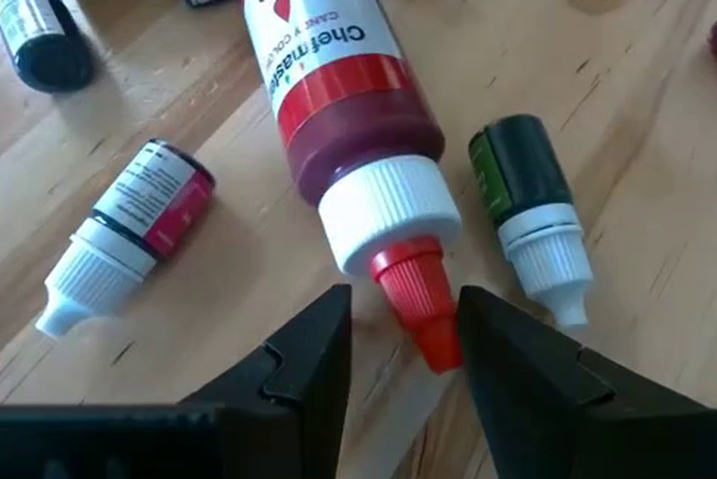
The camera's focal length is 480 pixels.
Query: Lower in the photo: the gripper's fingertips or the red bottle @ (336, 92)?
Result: The gripper's fingertips.
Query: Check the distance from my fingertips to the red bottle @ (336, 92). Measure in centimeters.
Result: 5.1 centimeters.
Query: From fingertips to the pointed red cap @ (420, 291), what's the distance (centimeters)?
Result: 1.8 centimeters.
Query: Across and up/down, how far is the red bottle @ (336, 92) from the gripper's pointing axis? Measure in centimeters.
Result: 1.7 centimeters left / 4.8 centimeters up.
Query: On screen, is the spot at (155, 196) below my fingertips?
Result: No.
